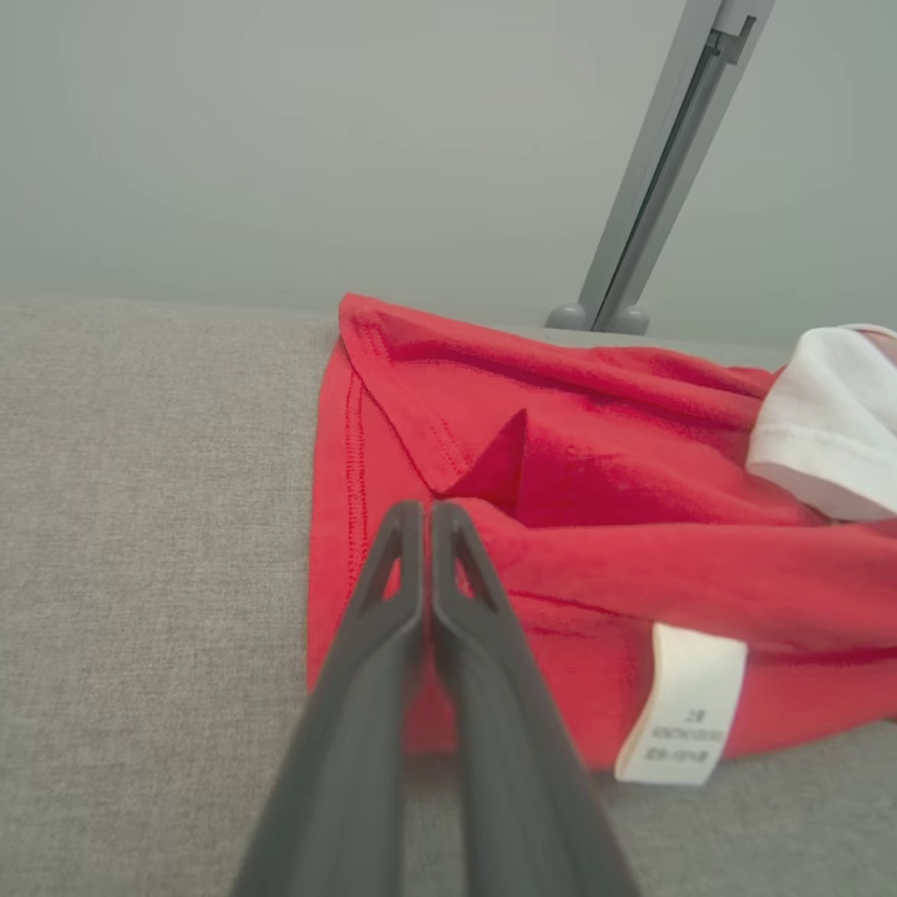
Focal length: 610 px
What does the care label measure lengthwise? My estimate is 0.031 metres.
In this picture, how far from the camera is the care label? It's roughly 0.118 metres from the lens.
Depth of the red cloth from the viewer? It's about 0.168 metres away.
